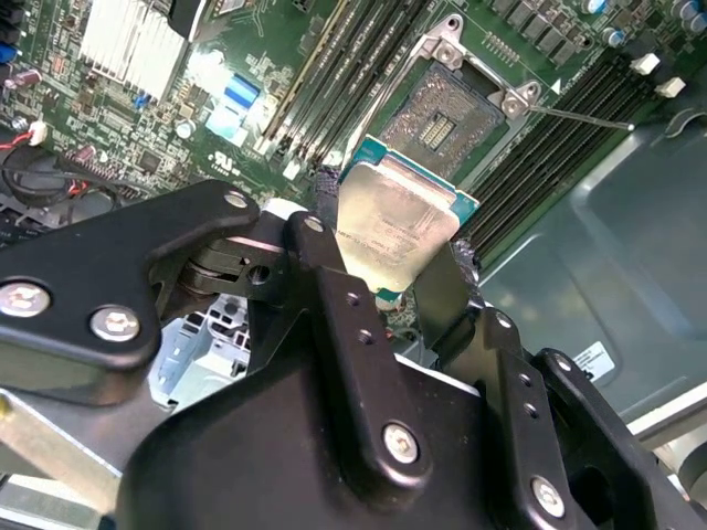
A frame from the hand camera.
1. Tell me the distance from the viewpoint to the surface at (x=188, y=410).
Looks like 61 millimeters.
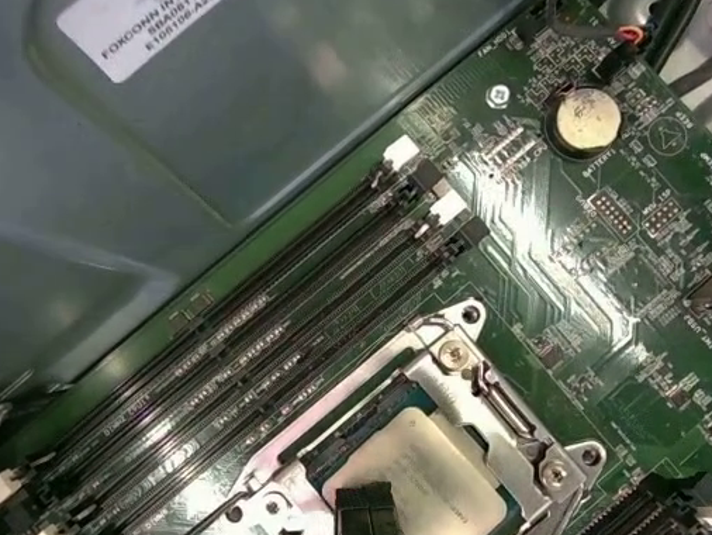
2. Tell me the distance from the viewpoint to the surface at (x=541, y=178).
Looks like 179 millimeters.
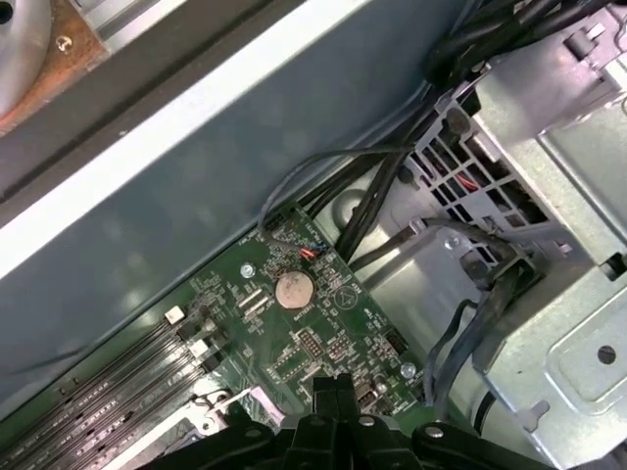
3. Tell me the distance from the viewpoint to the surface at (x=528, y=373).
Looks like 125 millimeters.
